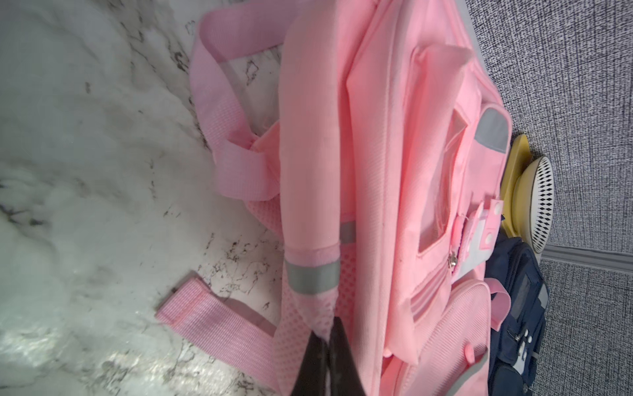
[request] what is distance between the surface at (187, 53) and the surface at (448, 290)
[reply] 25.8 cm
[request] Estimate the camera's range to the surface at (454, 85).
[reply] 11.8 cm
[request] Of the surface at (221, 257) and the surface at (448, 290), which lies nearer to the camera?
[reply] the surface at (221, 257)
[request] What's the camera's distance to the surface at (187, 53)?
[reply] 12.7 cm
